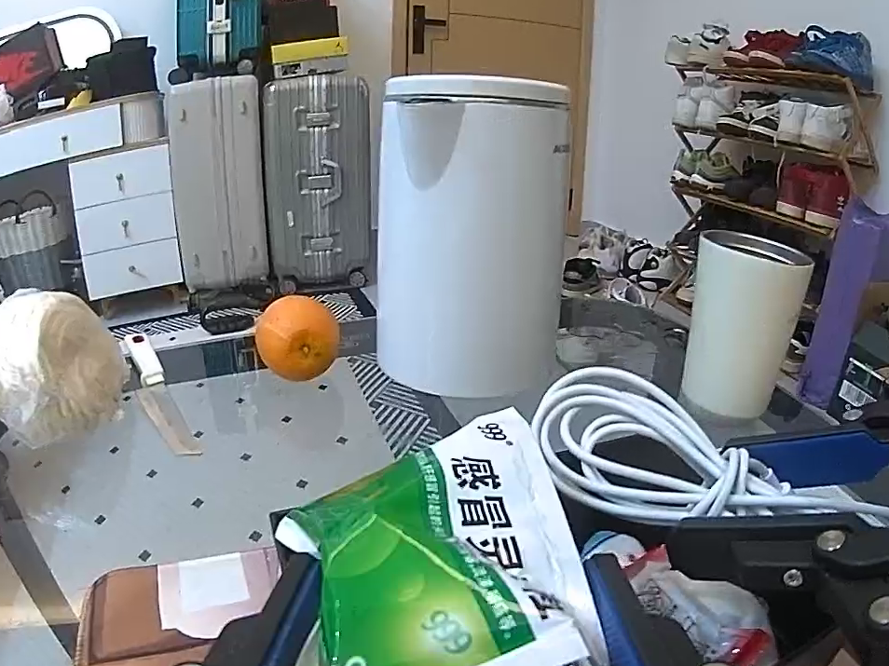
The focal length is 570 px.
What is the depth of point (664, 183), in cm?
208.4
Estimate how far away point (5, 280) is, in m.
1.510
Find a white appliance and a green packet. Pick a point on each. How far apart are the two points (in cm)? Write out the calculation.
White appliance: pixel (475, 154), depth ≈ 33.1 cm
Green packet: pixel (455, 587), depth ≈ 9.3 cm
Gap across the image ≈ 19.3 cm
Depth gap = 33.1 - 9.3 = 23.8 cm
Straight-line distance = sqrt(gap across the image^2 + depth gap^2) = sqrt(19.3^2 + 23.8^2) = 30.6 cm
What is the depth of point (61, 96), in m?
1.284
